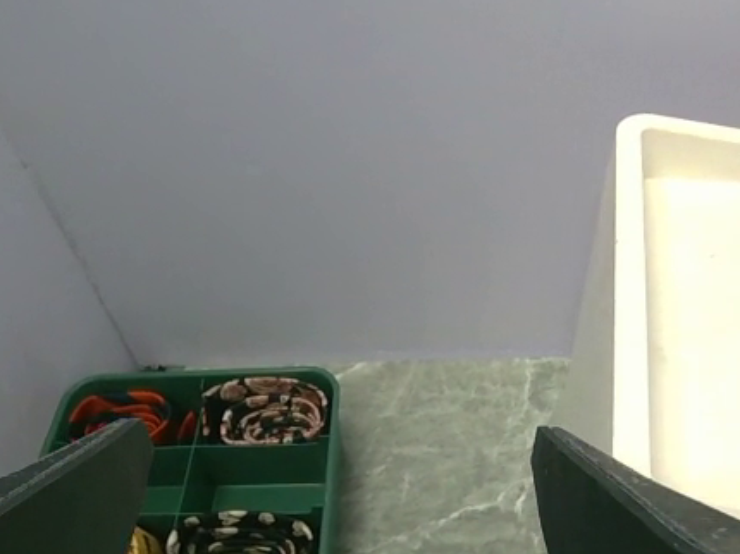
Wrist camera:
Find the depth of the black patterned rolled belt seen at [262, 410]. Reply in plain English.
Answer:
Roughly 57.6 centimeters.
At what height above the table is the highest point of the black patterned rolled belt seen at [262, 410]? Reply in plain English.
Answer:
It reaches 7.4 centimeters.
